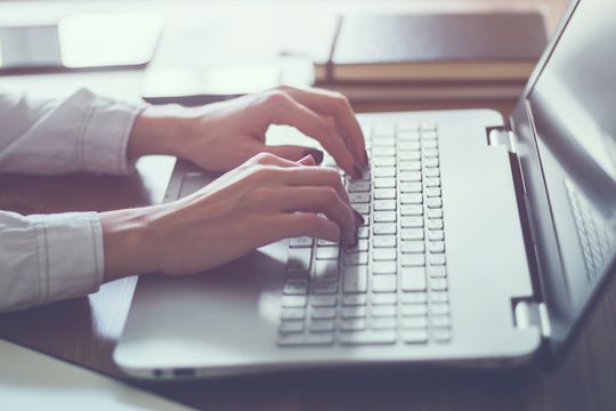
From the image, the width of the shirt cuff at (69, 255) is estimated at 7 cm.
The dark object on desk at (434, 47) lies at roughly 122 cm from the camera.
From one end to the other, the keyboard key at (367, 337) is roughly 4 cm.
